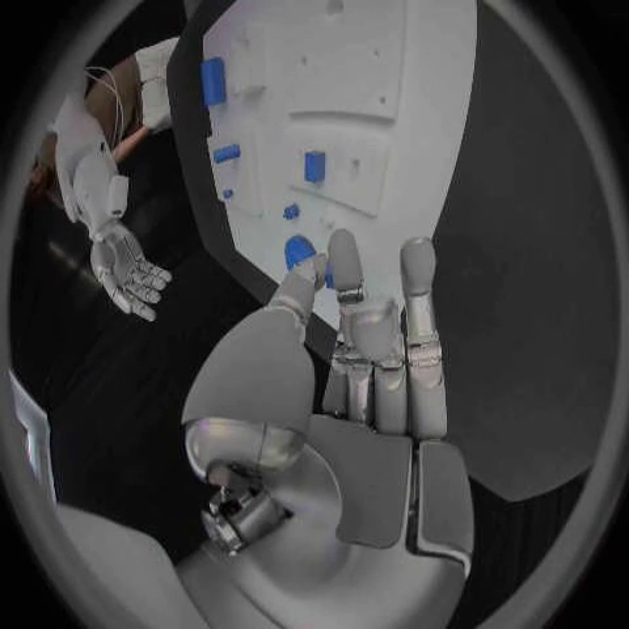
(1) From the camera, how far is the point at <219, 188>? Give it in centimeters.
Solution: 27.9 centimetres
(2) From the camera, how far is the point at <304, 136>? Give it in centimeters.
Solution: 13.8 centimetres
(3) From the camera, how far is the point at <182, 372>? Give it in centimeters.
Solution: 58.1 centimetres
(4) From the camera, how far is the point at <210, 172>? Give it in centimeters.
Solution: 32.6 centimetres
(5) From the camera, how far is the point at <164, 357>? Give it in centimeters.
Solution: 60.9 centimetres
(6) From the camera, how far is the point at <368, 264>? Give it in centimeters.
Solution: 17.5 centimetres
